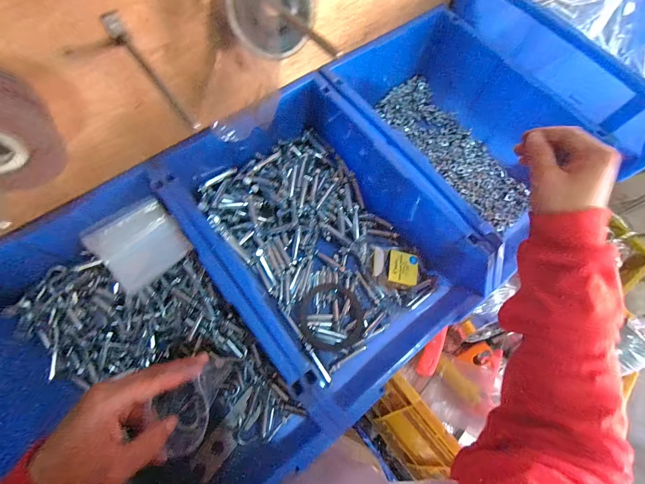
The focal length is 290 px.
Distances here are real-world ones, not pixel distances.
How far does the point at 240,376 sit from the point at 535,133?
0.505m

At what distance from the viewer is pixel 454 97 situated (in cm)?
61.8

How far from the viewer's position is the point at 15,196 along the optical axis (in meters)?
0.328

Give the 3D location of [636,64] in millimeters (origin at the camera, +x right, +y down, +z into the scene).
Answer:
(588, -332, 534)

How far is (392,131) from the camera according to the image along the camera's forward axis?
44.4 cm

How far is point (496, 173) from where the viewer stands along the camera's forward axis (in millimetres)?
591

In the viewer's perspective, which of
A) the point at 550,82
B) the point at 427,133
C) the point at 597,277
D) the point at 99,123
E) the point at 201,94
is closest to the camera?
the point at 597,277

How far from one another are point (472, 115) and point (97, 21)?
2.084 ft

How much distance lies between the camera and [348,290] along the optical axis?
49.8 centimetres

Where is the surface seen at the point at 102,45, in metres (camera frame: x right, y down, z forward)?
(-0.216, -0.193, 0.281)

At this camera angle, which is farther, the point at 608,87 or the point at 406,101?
the point at 406,101

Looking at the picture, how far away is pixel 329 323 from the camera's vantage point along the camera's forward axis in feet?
1.577

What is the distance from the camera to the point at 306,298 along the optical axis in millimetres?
488

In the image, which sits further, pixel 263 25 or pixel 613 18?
pixel 613 18

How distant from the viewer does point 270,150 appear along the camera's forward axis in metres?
0.511

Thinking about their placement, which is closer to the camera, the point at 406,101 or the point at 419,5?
the point at 419,5

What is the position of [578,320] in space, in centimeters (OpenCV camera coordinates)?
(25.7, 7.9, 28.6)

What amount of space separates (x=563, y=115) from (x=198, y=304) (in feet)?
2.253

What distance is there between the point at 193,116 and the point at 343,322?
38.0 centimetres

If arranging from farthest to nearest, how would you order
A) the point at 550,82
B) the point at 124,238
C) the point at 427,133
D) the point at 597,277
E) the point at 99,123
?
1. the point at 427,133
2. the point at 550,82
3. the point at 124,238
4. the point at 99,123
5. the point at 597,277

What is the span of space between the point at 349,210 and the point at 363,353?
0.805ft

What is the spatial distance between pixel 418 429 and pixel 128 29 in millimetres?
686

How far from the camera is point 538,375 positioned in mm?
315
